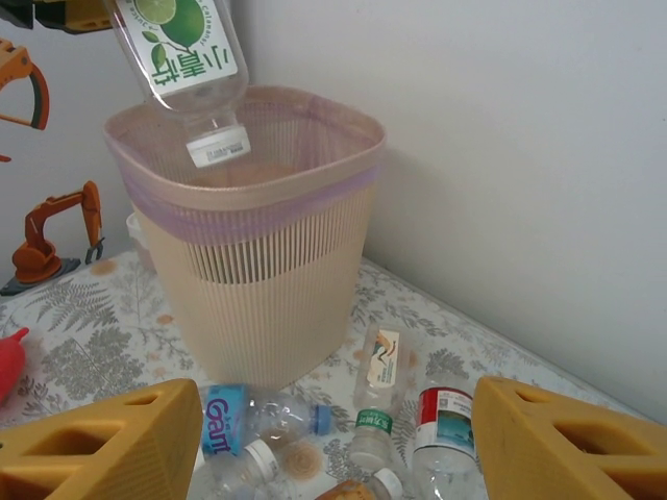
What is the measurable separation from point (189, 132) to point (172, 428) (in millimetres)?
230

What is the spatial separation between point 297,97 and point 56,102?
15.15 inches

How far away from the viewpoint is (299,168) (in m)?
0.562

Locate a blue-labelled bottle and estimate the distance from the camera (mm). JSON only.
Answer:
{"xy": [225, 417], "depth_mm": 426}

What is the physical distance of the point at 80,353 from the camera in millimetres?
541

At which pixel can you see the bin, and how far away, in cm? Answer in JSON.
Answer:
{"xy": [260, 241], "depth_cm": 35.4}

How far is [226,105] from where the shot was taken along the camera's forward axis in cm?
26.4

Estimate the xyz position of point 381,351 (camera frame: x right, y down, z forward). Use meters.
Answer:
(0.057, 0.122, 0.490)

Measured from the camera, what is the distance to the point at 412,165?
651mm

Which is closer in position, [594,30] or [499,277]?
[594,30]

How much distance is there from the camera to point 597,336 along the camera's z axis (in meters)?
0.556

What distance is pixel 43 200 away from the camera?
2.157ft

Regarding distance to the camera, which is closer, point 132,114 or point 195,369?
point 132,114

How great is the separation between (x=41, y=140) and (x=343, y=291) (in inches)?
20.61

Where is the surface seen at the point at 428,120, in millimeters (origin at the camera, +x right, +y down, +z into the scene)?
(138, -189, 600)

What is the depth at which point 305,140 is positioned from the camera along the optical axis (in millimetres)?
538

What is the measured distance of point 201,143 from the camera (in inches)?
10.82

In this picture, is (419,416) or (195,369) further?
(195,369)

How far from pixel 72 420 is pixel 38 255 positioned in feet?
2.518
